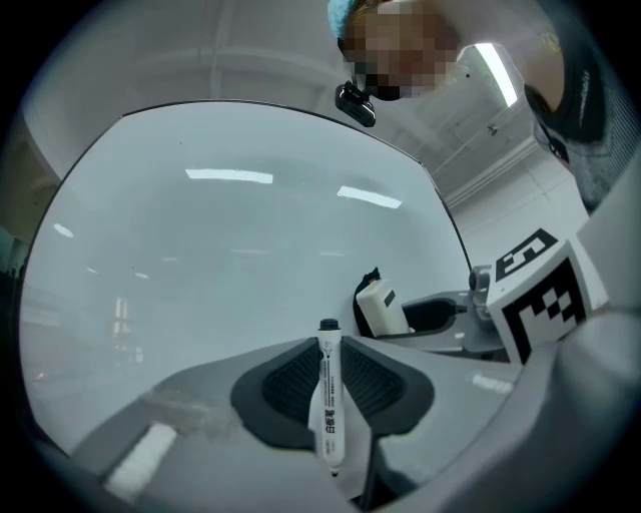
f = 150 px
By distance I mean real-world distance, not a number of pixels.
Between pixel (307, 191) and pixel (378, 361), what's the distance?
22.4 centimetres
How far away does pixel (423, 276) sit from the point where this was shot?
26.3 centimetres
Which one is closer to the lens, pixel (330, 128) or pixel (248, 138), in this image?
pixel (248, 138)
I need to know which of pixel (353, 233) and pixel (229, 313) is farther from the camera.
pixel (353, 233)
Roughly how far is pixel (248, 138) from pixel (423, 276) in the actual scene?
41.4 centimetres
